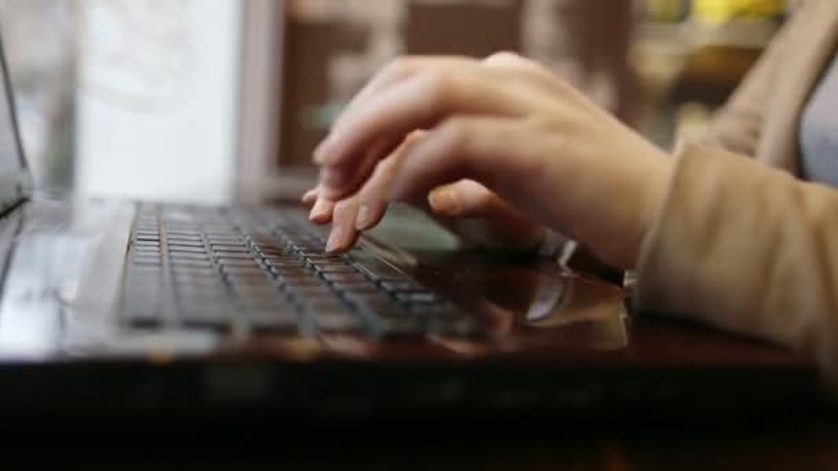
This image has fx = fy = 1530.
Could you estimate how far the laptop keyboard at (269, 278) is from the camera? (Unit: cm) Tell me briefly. Its depth is about 50.5 cm.
